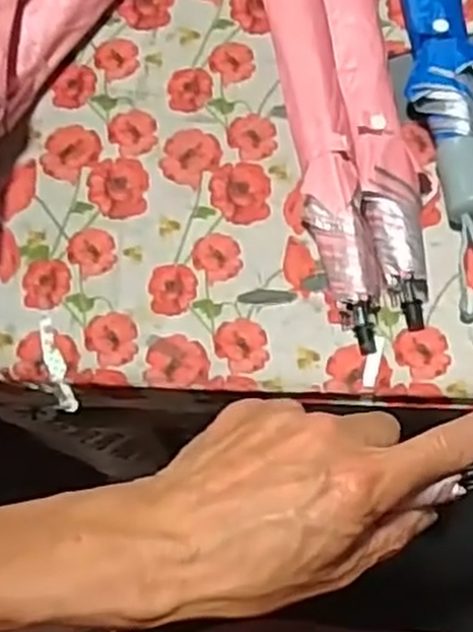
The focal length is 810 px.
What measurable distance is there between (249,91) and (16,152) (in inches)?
7.80

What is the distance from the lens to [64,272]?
662mm

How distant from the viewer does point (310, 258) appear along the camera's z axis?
0.628 m

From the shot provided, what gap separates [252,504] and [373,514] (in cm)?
4.9

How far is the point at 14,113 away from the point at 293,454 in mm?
492

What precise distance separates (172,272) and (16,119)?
0.639 ft

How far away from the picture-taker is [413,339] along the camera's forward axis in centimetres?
58.9

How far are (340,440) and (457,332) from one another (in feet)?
0.940

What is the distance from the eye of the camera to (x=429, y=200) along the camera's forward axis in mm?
627

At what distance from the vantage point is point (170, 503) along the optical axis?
0.317 meters

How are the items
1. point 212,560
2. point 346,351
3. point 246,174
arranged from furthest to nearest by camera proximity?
point 246,174
point 346,351
point 212,560

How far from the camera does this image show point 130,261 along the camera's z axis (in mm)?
654

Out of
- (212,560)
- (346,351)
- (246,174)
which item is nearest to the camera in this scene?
(212,560)

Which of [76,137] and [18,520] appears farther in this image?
[76,137]

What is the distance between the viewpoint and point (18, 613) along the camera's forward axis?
0.957 ft

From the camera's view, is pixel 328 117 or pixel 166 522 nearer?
pixel 166 522

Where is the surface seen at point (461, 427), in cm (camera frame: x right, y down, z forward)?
(9.6, 4.8, 33.5)

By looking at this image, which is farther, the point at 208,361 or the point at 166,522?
the point at 208,361

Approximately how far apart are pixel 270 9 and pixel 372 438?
45.6cm

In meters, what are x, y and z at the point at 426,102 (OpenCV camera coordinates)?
(0.148, -0.165, 0.622)

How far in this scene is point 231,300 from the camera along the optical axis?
24.61 inches

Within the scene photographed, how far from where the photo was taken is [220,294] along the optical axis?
2.060 ft

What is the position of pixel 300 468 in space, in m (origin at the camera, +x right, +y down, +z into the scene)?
(0.026, 0.060, 0.313)
